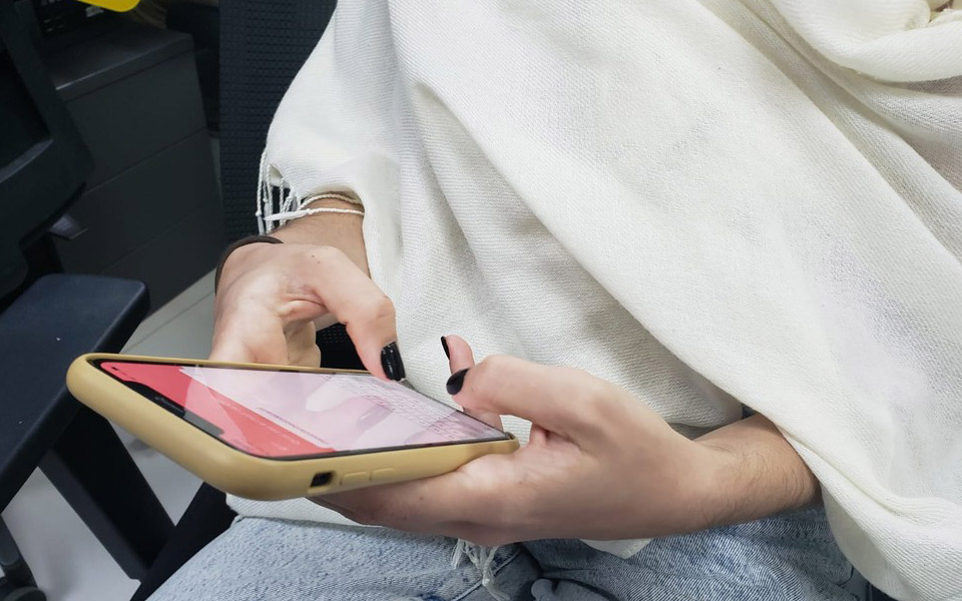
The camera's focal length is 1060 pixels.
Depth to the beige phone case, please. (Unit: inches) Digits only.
12.0
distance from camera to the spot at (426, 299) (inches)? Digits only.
20.1
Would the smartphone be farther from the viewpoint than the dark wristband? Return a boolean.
false
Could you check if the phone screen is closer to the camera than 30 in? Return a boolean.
true
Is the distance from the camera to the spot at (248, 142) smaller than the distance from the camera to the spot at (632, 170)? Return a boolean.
false
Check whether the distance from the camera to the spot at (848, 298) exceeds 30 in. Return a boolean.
false
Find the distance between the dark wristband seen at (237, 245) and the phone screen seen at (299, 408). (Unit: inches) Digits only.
7.7
